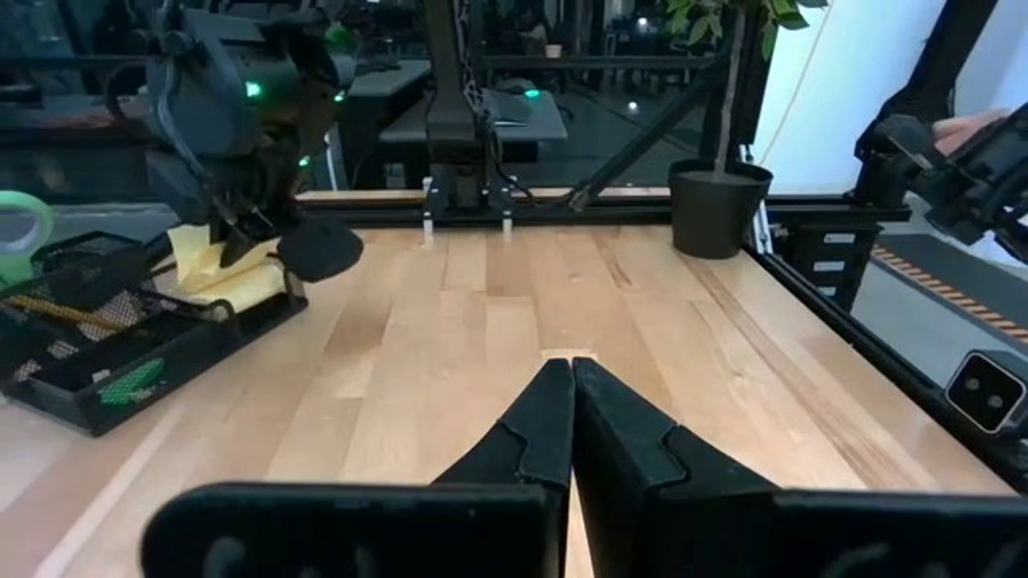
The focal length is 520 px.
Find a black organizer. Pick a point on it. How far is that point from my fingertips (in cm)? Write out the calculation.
Where the fingertips would meet: pixel (567, 385), depth ≈ 11.0 cm
Black organizer: pixel (108, 342), depth ≈ 40.5 cm
Ahead = object depth - fingertip depth = 40.5 - 11.0 = 29.5 cm
Right of the fingertips ≈ -33.3 cm
Down from the fingertips ≈ 1.9 cm
Total distance = √(ahead² + right² + down²) = √(29.5² + (-33.3)² + 1.9²) = 44.5 cm
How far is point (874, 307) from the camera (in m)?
2.040
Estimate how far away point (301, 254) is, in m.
0.393
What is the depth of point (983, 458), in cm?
34.5
